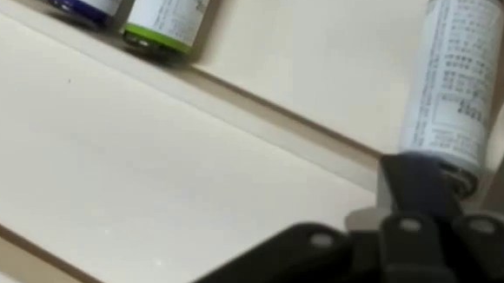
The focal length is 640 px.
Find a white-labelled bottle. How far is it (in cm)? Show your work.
Location: (458, 66)
Endpoints: (420, 51), (498, 67)
Size in pixels = √((498 - 420)² + (67 - 51)²) = 80 px
Physical size ≈ 2.3 cm
Depth = focal length × physical size / size in pixels = 640 × 2.3 / 80 = 18.4 cm
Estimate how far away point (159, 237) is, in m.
0.234
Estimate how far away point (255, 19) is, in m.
0.232
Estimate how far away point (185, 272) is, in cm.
23.1
